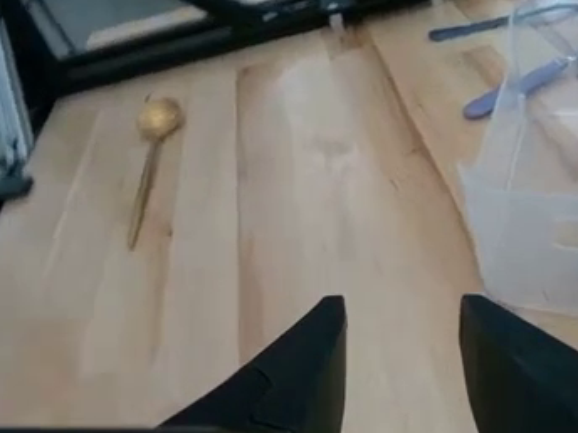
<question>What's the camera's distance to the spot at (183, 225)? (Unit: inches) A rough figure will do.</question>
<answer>15 inches.</answer>
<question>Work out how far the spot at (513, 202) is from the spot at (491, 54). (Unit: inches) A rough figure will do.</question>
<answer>11 inches.</answer>
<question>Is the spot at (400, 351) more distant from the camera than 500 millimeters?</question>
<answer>No.</answer>
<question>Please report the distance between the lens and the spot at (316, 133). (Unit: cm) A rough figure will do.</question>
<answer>43 centimeters.</answer>
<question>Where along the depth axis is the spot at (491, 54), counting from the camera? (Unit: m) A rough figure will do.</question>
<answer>0.45 meters.</answer>
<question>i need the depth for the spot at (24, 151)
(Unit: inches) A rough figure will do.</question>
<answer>21 inches.</answer>
